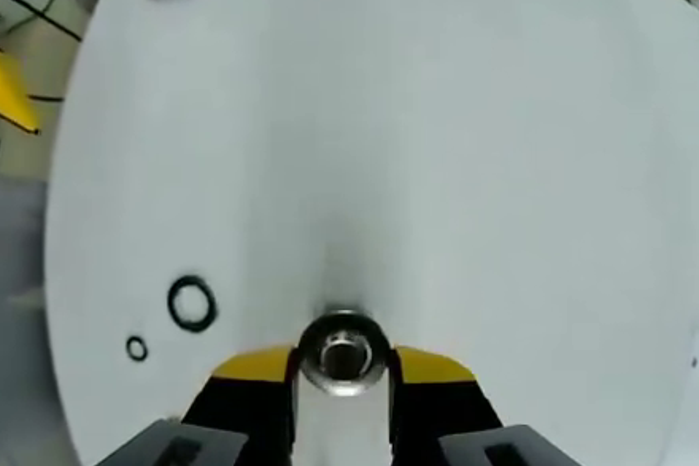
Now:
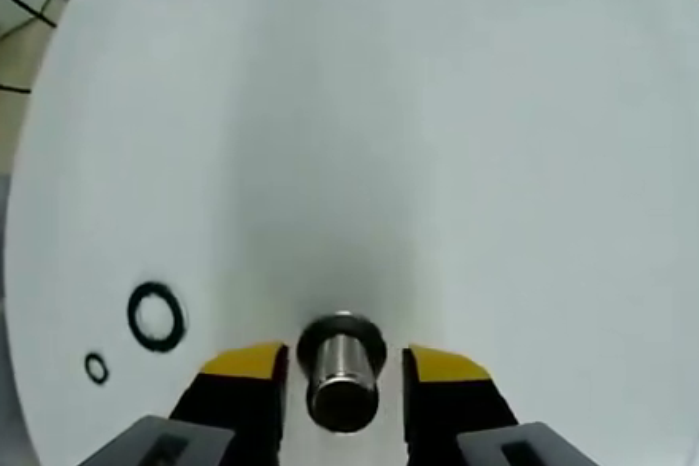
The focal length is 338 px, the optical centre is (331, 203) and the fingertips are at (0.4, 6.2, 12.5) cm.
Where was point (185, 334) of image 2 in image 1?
[217, 317]
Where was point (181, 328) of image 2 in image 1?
[214, 312]
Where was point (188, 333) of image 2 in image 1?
[219, 316]
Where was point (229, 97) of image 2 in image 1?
[249, 120]
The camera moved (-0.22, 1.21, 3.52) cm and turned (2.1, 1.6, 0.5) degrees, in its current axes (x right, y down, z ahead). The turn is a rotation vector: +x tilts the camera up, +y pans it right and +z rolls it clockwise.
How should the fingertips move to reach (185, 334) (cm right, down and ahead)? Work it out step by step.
Match in image 1: (217, 317)
Lens distortion: too large to triangulate
Depth ≈ 14.0 cm
Right of the camera ≈ -6.9 cm
Down from the camera ≈ 6.2 cm
Offset = (right, down, depth) − fingertips = (-6.9, 6.2, 14.0) − (0.4, 6.2, 12.5) = (-7.3, 0.0, 1.5) cm
If I closed now, would that point be between the fingertips? no
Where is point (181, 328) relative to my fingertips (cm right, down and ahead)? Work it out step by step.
Match in image 1: (214, 312)
Lens distortion: too large to triangulate
Depth ≈ 14.0 cm
Right of the camera ≈ -7.0 cm
Down from the camera ≈ 5.9 cm
Offset = (right, down, depth) − fingertips = (-7.0, 5.9, 14.0) − (0.4, 6.2, 12.5) = (-7.4, -0.3, 1.5) cm
If I closed now, would that point be between the fingertips? no
